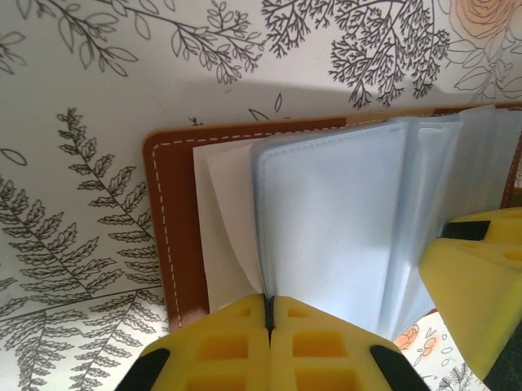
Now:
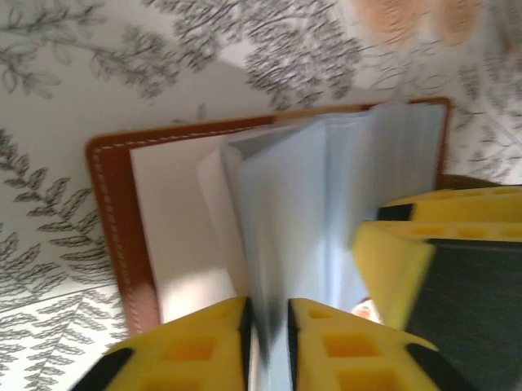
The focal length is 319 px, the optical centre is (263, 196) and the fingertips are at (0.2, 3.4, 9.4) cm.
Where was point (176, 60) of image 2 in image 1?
[260, 42]
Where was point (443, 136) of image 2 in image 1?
[519, 146]
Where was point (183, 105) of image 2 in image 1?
[261, 94]
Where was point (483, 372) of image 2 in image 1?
out of view
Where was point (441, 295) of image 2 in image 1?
out of view
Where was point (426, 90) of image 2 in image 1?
[509, 94]
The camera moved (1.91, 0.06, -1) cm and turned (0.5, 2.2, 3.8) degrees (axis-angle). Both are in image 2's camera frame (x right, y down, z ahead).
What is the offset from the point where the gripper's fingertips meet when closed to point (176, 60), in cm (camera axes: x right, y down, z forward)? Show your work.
Match in image 1: (260, 42)
Lens distortion: small
Corrected for the turn = (260, 42) rotated by (-0.5, -2.2, -3.8) degrees = (238, 46)
Disparity in x = 238 - 176 = 62 px
Pixels from centre = 238 - 263 = -25 px
Depth = (focal length * move right - pixels from centre * move ahead) / disparity = (319 * 1.91 - (-25) * (-1)) / 62 = (609.29 - 25) / 62 = 584.29 / 62 = 9.4 cm
Right of the camera = (x - centre x) * depth / focal length = (176 - 263) * 9.4 / 319 = -2.6 cm
Down from the camera = (y - centre y) * depth / focal length = (60 - 196) * 9.4 / 319 = -4.0 cm
From the fingertips = (right, down, depth) - fingertips = (-2.6, -4.0, 9.4) - (0.2, 3.4, 9.4) = (-2.8, -7.4, 0.0) cm
Would closing now pinch that exact spot? no
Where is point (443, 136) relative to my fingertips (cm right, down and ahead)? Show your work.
Match in image 1: (519, 146)
Lens distortion: small
Corrected for the turn = (519, 146) rotated by (-0.5, -2.2, -3.8) degrees = (495, 134)
Disparity in x = 495 - 443 = 52 px
Pixels from centre = 495 - 263 = 232 px
Depth = (focal length * move right - pixels from centre * move ahead) / disparity = (319 * 1.91 - 232 * (-1)) / 52 = (609.29 - (-232)) / 52 = 841.29 / 52 = 16.2 cm
Right of the camera = (x - centre x) * depth / focal length = (443 - 263) * 16.2 / 319 = 9.1 cm
Down from the camera = (y - centre y) * depth / focal length = (136 - 196) * 16.2 / 319 = -3.0 cm
From the fingertips = (right, down, depth) - fingertips = (9.1, -3.0, 16.2) - (0.2, 3.4, 9.4) = (8.9, -6.4, 6.8) cm
Would closing now pinch that exact spot? no
